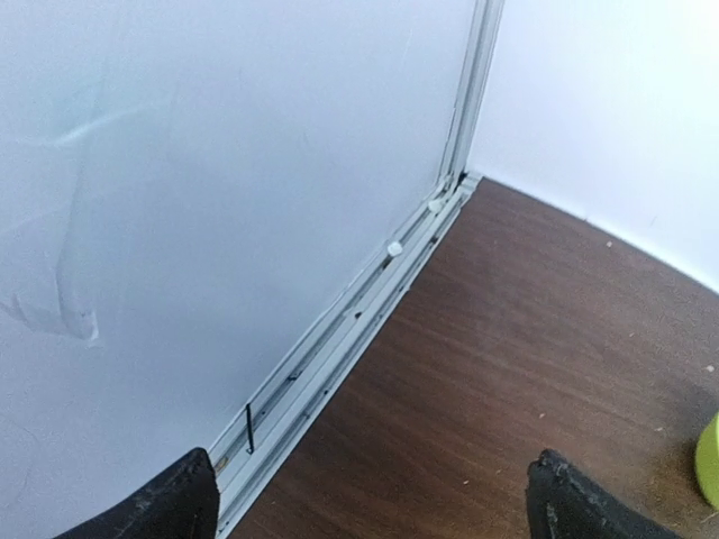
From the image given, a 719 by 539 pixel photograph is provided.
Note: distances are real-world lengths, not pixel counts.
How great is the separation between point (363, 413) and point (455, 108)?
0.41 metres

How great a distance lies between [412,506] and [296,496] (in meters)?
0.07

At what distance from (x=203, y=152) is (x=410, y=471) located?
0.22m

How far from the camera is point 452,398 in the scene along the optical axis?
0.27 metres

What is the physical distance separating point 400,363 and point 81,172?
9.76 inches

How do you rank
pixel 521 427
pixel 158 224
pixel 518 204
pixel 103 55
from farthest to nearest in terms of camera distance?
pixel 518 204 > pixel 521 427 > pixel 158 224 > pixel 103 55

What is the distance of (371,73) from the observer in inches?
9.71

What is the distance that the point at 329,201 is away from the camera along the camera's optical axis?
10.53 inches

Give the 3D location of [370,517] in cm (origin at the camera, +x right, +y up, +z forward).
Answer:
(0.0, -14.8, 20.6)

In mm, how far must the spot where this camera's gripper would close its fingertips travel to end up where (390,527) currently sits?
150

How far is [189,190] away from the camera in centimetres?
15.0

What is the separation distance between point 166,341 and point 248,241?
0.235 ft

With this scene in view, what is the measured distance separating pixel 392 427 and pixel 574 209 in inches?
17.20

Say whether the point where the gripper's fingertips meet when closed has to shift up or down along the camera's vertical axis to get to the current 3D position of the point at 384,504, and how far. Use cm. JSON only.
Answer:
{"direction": "down", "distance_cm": 9.0}

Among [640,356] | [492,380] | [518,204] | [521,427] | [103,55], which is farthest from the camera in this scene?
[518,204]

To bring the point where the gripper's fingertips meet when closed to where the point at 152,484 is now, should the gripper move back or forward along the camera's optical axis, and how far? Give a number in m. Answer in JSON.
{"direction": "back", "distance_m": 0.024}

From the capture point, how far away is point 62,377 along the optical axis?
0.377 feet

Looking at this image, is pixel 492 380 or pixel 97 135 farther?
pixel 492 380

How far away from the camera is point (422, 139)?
399 millimetres

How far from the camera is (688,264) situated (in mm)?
432

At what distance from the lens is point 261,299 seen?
234mm

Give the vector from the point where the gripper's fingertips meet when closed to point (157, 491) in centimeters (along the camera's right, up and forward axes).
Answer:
(-4.9, 0.6, -2.6)

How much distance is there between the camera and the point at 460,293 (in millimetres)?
349

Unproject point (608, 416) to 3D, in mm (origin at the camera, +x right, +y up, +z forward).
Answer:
(204, -115, 265)

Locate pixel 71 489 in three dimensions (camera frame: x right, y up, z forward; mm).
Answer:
(-148, -103, 127)

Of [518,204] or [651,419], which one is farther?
[518,204]

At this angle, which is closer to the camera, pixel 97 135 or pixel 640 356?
pixel 97 135
